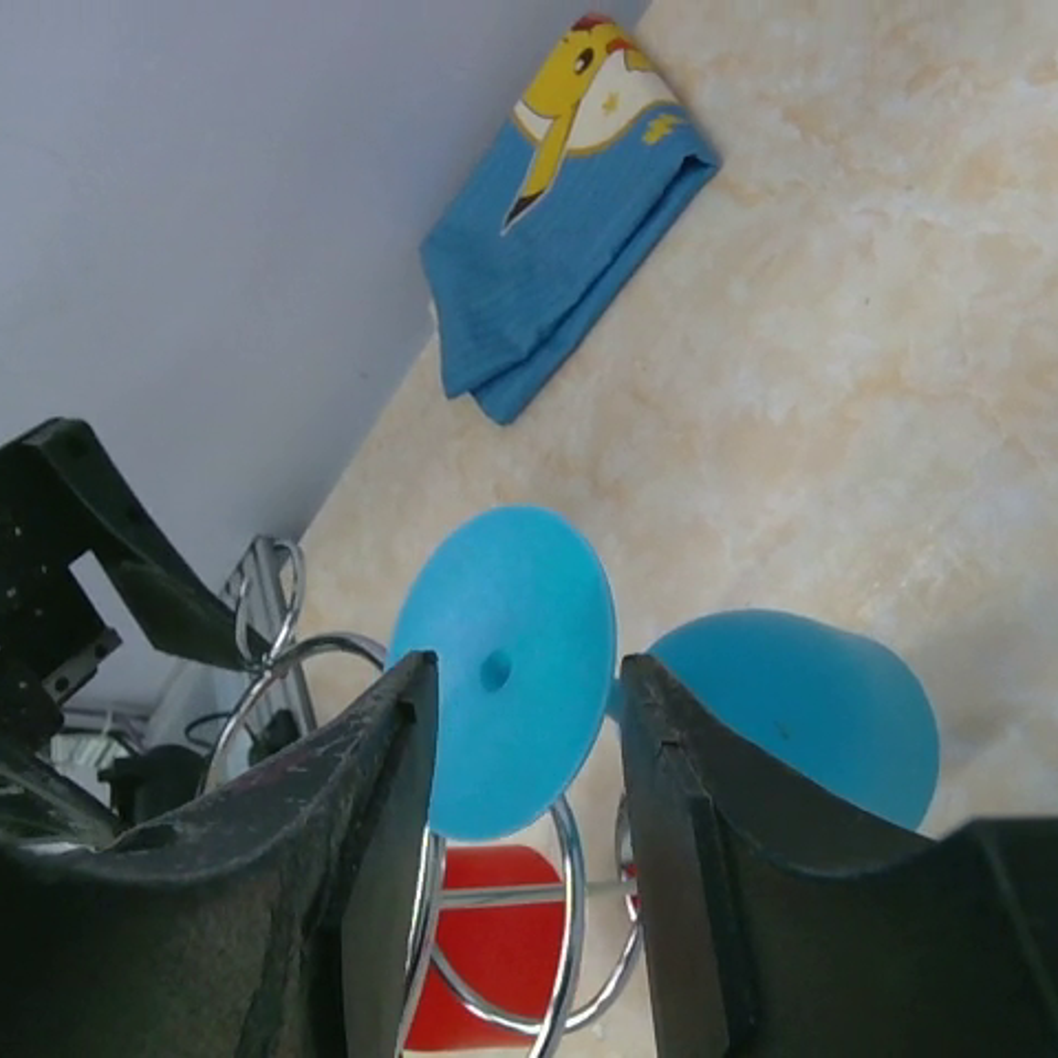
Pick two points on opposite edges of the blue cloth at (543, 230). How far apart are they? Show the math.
Physical size: about 20.2 cm
Endpoints: (440, 361), (626, 126)
Size in the image = sqrt((626 - 440)^2 + (361 - 126)^2) = 300 px
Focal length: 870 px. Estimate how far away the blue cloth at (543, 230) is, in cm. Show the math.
Depth = focal length * physical size / size in the image = 870 * 20.2 / 300 = 58.6 cm
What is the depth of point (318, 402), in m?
0.802
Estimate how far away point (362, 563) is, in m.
0.724
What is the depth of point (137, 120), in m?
0.595
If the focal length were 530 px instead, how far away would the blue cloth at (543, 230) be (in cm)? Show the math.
Depth = focal length * physical size / size in the image = 530 * 20.2 / 300 = 35.7 cm
